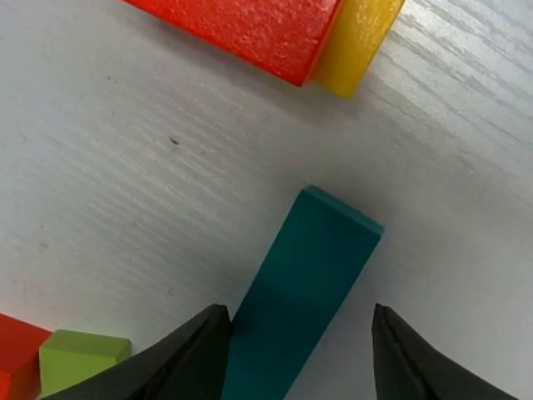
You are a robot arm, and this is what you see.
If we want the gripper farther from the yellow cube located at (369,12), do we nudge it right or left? left
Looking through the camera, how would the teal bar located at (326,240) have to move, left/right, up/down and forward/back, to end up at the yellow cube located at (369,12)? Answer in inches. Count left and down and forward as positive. (-0.4, -1.9, -1.2)
